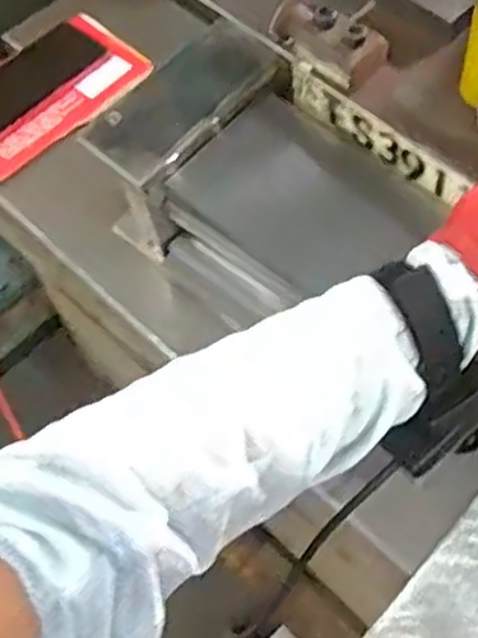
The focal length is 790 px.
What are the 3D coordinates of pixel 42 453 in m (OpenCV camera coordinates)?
(-0.075, 0.051, 0.327)

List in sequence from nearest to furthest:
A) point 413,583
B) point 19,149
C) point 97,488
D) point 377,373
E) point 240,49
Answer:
point 97,488, point 377,373, point 413,583, point 240,49, point 19,149

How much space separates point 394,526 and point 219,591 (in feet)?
2.640

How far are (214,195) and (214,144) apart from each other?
4.0 cm

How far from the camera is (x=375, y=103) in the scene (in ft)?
1.975

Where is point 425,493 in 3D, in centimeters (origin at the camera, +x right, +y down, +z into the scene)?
(13.9, 12.9, 59.5)

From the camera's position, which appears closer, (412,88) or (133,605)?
(133,605)

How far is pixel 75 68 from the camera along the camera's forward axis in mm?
809

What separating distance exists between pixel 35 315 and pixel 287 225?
1.134 m

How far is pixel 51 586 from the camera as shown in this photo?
29.4 centimetres

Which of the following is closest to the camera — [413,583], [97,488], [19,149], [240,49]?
[97,488]

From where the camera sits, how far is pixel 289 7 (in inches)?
24.08

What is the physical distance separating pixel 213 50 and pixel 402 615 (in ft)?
1.466

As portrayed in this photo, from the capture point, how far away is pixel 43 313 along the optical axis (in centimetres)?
170.1

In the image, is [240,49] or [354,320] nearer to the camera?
[354,320]

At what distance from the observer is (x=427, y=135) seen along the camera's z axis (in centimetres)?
60.7

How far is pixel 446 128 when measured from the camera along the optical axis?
610 millimetres

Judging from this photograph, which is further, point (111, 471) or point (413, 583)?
point (413, 583)

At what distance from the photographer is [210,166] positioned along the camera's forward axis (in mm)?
627

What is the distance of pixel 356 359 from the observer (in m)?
0.363

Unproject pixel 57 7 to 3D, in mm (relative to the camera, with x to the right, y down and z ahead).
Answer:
(-204, -351, 892)

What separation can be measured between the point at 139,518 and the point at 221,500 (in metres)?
0.034

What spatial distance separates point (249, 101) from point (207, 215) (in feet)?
0.323
